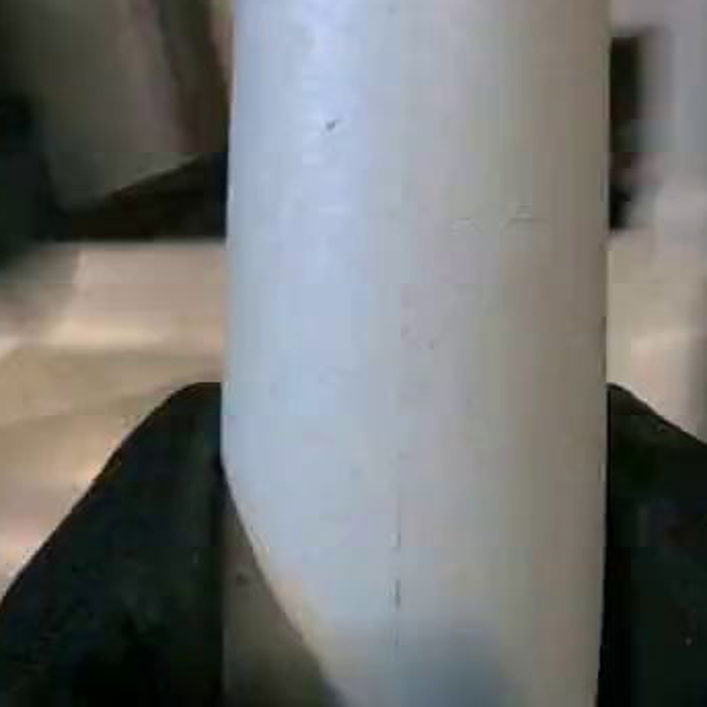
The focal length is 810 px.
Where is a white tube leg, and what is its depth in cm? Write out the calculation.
Position in the image: (414, 385)
Edge pixels: (231, 346), (603, 349)
Apparent size = √((603 - 231)² + (349 - 346)²) = 372 px
Actual size ≈ 3.6 cm
Distance = focal length × actual size / apparent size = 810 × 3.6 / 372 = 7.8 cm
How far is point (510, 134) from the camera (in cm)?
7.1
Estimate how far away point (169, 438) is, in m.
0.09
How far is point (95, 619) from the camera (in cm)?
6.3
